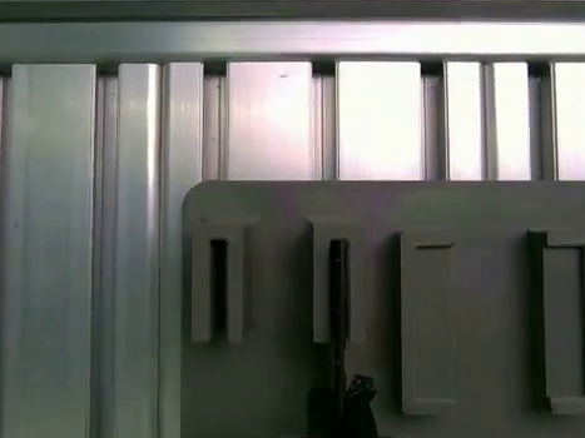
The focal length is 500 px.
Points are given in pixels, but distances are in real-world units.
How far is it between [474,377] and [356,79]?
4.44 inches

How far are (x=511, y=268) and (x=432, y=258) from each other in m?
0.03

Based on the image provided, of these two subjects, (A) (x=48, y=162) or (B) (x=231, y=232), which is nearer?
(B) (x=231, y=232)

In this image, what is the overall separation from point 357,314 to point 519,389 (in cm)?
7.2

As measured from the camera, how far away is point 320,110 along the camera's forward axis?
0.592 ft

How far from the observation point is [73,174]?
179 millimetres

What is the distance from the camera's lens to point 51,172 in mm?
179

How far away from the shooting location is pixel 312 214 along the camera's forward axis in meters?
0.17

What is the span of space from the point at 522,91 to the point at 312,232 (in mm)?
94

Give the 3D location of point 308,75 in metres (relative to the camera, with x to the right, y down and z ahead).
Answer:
(0.006, -0.052, 0.179)

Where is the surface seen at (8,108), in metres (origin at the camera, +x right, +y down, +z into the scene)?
(-0.104, -0.041, 0.180)

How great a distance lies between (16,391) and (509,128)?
201mm

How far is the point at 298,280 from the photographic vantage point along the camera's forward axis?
17.2 cm

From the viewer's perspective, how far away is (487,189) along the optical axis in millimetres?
172

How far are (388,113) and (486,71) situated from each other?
0.133 feet

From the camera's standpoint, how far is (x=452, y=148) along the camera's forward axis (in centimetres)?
17.9

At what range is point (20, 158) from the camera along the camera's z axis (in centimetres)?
17.9

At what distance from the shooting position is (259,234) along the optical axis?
0.563ft

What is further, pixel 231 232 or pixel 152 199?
pixel 152 199

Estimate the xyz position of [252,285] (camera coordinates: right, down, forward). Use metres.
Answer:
(-0.013, 0.022, 0.169)
